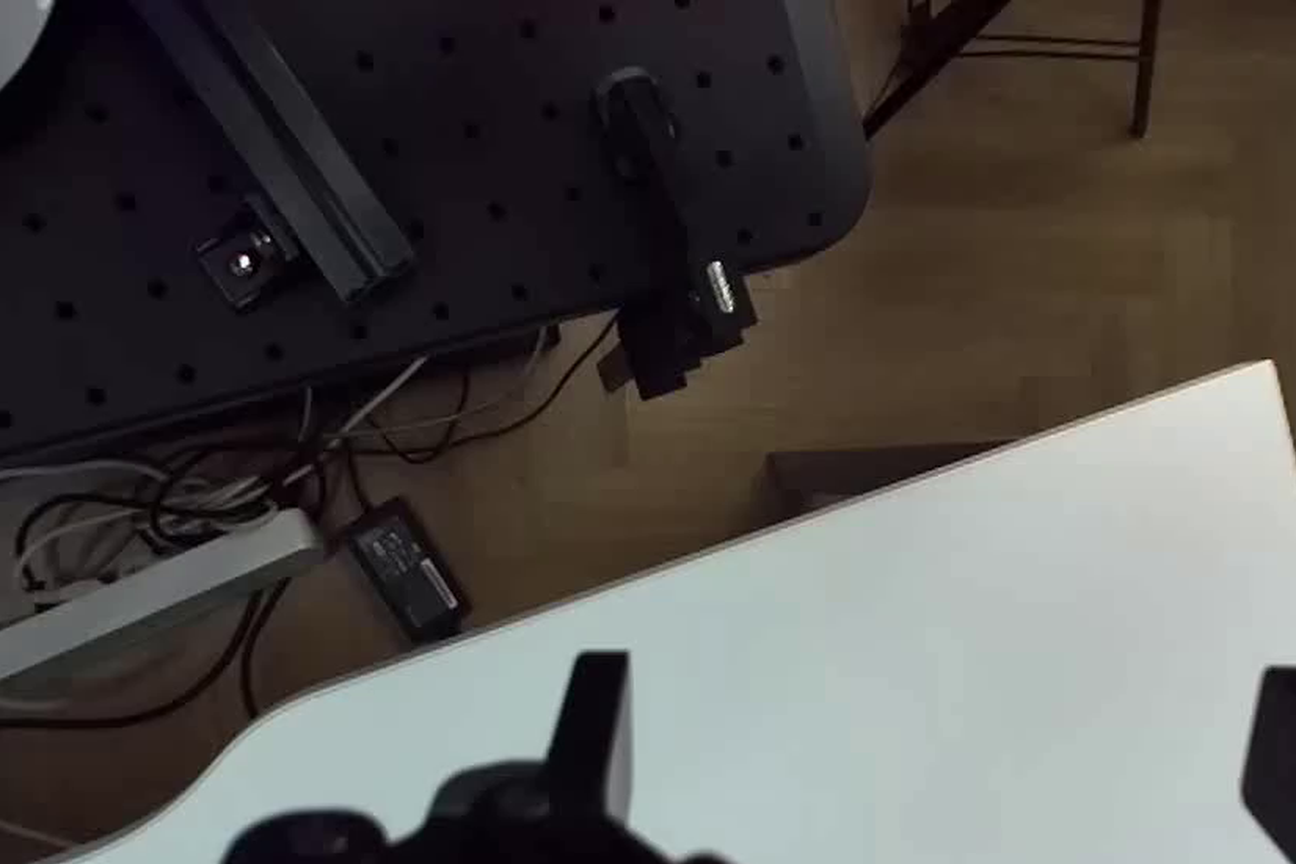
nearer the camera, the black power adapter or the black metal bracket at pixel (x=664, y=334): The black metal bracket.
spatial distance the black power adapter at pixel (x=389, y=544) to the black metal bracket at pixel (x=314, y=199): 782 mm.
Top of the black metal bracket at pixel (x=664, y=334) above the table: 45 mm.
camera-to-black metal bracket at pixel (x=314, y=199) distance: 395 mm.
